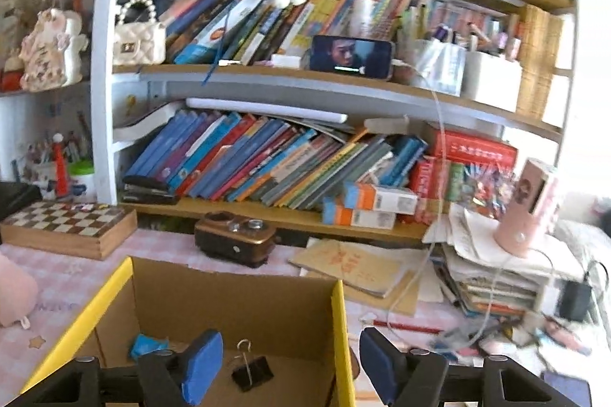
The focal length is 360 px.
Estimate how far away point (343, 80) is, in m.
0.574
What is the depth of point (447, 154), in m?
0.698
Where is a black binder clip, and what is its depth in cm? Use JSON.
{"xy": [251, 372], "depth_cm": 37.9}
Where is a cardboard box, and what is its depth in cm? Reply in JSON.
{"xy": [238, 298], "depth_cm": 38.4}
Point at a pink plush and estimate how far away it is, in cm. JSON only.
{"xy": [11, 288], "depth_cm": 37.7}
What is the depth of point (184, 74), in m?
0.670
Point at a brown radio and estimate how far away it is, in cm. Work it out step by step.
Position in the image: (236, 238)
Endpoints: (194, 228), (273, 248)
Span in the image = sqrt((273 - 194)^2 + (248 - 228)^2) = 81 px
Physical span ≈ 14.2 cm
Distance = focal length * physical span / span in the image = 360 * 14.2 / 81 = 63.1 cm
